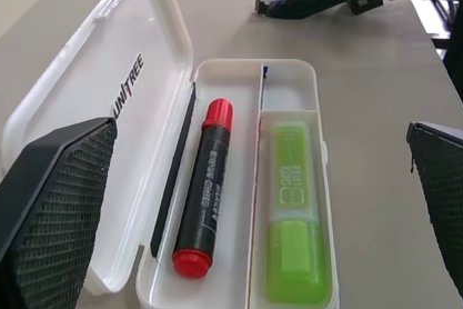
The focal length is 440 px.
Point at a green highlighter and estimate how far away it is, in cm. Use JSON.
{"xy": [294, 261], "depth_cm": 19.0}
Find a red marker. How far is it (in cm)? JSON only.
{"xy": [193, 252], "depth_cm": 19.4}
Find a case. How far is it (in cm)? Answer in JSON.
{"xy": [124, 66], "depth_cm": 22.5}
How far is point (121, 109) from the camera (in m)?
0.216
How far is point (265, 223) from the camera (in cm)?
21.9
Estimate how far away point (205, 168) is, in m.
0.233
